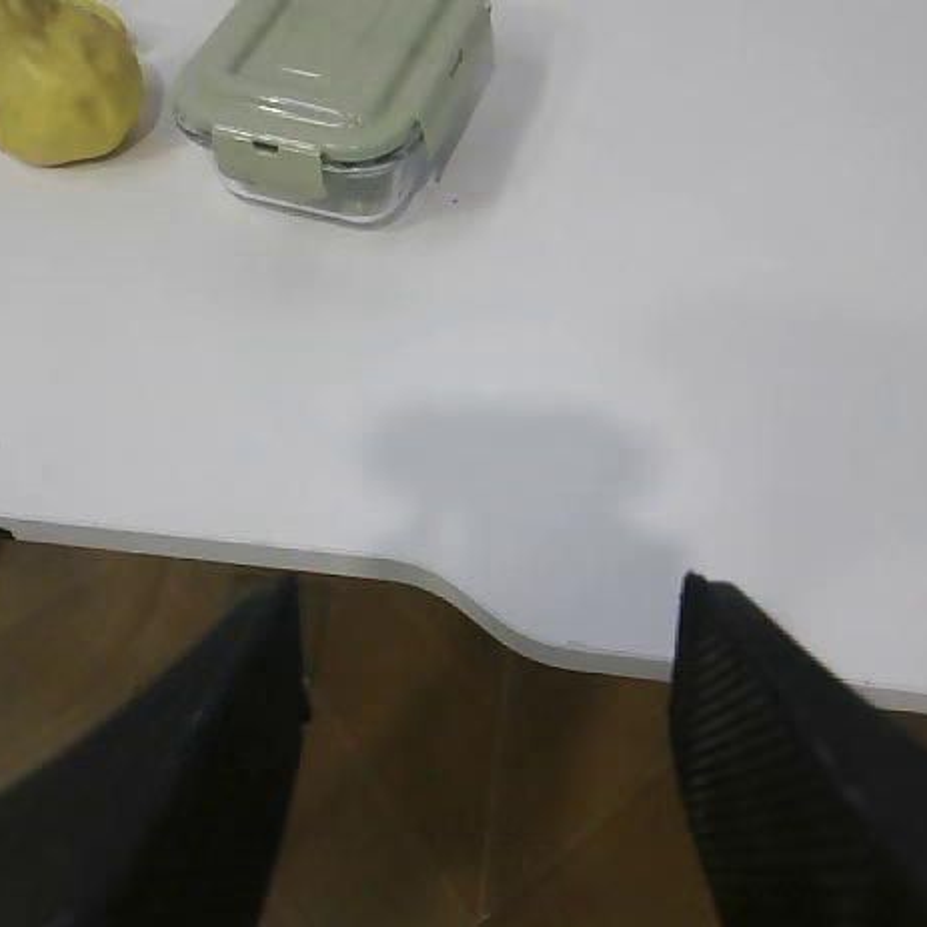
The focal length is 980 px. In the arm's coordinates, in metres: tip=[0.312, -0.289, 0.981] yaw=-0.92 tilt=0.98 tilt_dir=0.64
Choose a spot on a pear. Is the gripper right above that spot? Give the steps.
Pear: at (53, 69)
Spot straight below the gripper: (469, 882)
Offset right in the picture ≈ -0.167 m
Offset up in the picture ≈ 0.304 m
Picture right, in the arm's axes = (cos(yaw), sin(yaw)) = (cos(-0.92), sin(-0.92)) = (0.606, -0.796)
Picture up, in the arm's axes = (-sin(yaw), cos(yaw)) = (0.796, 0.606)
Move = offset right × picture right + offset up × picture up = -0.167 × (0.606, -0.796) + 0.304 × (0.796, 0.606) = (0.141, 0.317) m
Goal = tip + move = (0.312, -0.289) + (0.141, 0.317) = (0.453, 0.028) m
Distance to move = √(0.141² + 0.317²) = 0.347 m
Lined up (within 0.02 m)? 0.347 ≥ 0.02, so no
